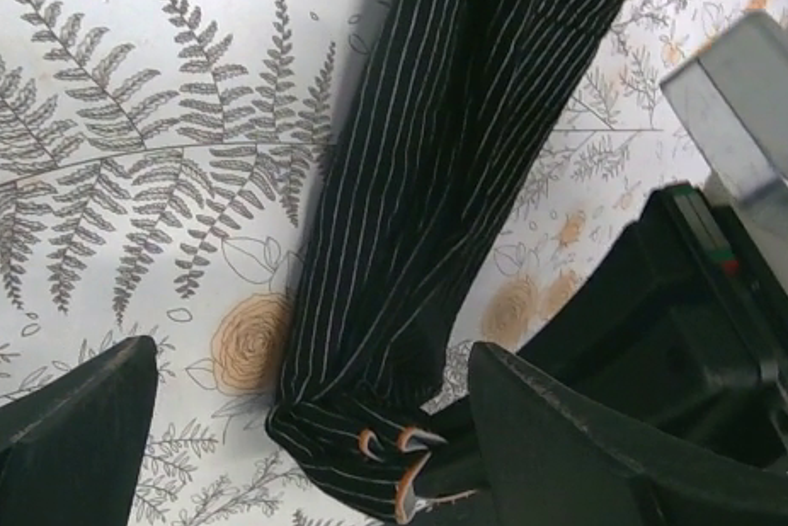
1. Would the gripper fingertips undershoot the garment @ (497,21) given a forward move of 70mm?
yes
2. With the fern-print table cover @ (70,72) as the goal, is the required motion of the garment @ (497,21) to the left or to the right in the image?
left
